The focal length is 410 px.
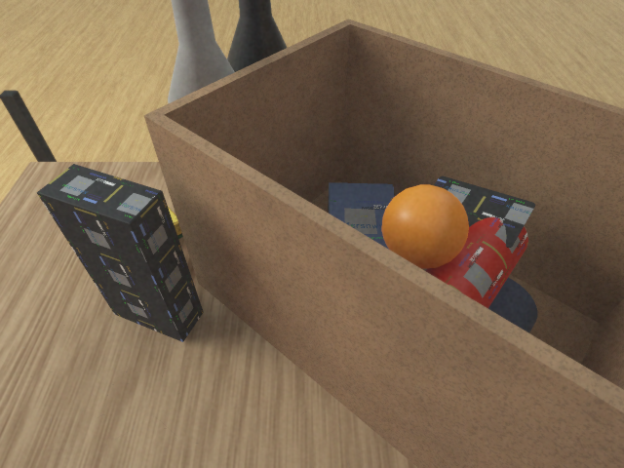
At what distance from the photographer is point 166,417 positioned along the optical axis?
0.379 metres

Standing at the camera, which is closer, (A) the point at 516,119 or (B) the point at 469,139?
(A) the point at 516,119

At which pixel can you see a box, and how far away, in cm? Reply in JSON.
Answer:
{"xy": [126, 248], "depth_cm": 32.8}

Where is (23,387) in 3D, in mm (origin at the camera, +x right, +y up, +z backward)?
(-276, -147, -396)

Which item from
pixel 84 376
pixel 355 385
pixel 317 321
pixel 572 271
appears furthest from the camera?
pixel 572 271

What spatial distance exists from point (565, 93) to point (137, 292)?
41.3 centimetres

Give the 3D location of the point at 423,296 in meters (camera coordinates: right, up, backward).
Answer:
(0.058, -0.033, -0.216)

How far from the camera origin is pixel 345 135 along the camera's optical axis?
541 mm

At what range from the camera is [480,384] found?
226 millimetres

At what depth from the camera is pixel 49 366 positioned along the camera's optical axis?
0.411m

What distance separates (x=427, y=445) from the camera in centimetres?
31.5

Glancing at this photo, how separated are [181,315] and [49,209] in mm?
151

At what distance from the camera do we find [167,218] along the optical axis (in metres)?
0.340

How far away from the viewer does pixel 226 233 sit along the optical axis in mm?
341

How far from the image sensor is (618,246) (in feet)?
1.270

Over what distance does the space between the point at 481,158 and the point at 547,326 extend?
7.64 inches

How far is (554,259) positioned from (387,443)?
0.848ft

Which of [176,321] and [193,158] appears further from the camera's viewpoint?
[176,321]
